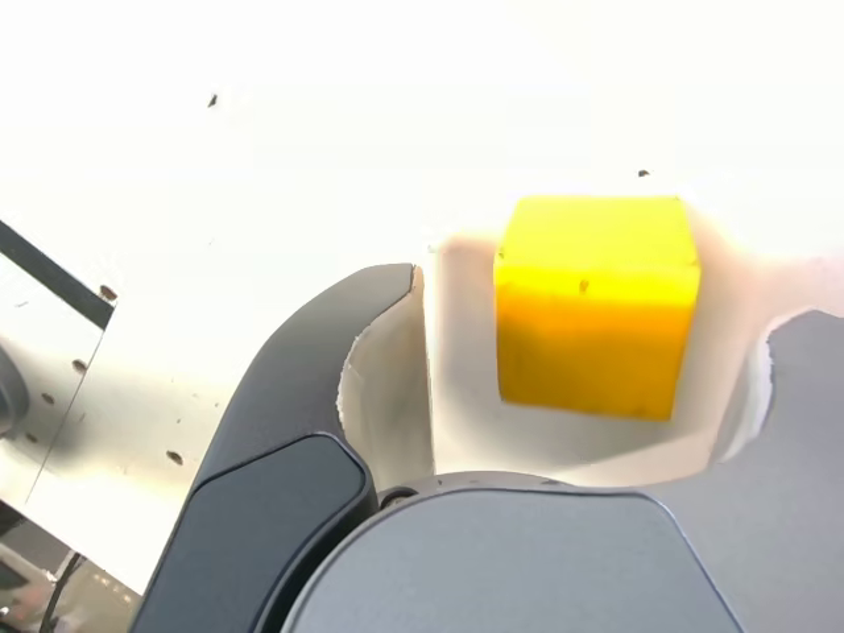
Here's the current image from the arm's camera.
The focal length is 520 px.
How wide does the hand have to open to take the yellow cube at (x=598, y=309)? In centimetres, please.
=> 3.8
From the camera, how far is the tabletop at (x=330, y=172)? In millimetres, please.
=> 152
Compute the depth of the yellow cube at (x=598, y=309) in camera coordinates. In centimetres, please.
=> 10.2
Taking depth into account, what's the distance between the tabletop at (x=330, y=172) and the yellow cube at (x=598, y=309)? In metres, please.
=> 0.090
